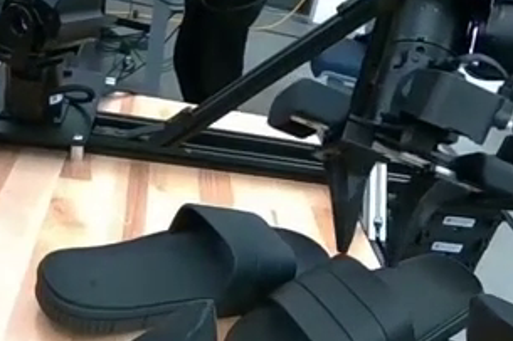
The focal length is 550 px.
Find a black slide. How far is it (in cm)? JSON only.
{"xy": [221, 257], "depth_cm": 42.7}
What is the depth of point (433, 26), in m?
0.394
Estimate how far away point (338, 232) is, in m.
0.412
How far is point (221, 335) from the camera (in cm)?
42.0
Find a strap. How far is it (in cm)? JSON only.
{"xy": [345, 308], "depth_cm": 40.0}
